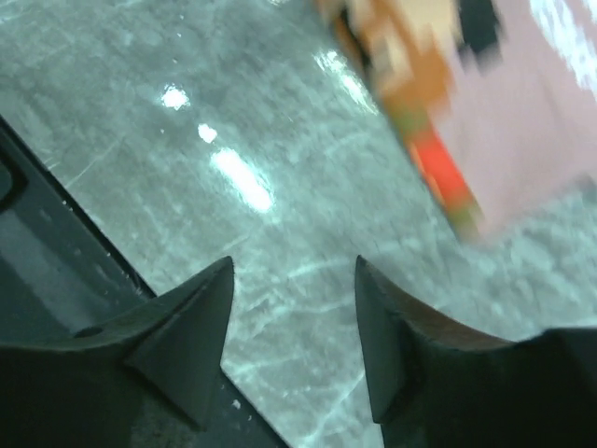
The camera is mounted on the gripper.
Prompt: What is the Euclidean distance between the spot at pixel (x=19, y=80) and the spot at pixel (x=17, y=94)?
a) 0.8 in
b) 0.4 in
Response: b) 0.4 in

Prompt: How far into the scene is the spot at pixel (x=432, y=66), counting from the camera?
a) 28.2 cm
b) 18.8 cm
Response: b) 18.8 cm

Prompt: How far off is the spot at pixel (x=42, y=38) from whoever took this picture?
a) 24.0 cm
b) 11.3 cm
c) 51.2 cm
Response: a) 24.0 cm

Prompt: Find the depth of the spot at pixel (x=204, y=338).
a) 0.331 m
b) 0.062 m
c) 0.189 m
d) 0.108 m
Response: d) 0.108 m

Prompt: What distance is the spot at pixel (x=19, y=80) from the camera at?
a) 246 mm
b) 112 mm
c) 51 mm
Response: a) 246 mm

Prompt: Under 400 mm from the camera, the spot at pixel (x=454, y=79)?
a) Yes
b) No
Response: a) Yes

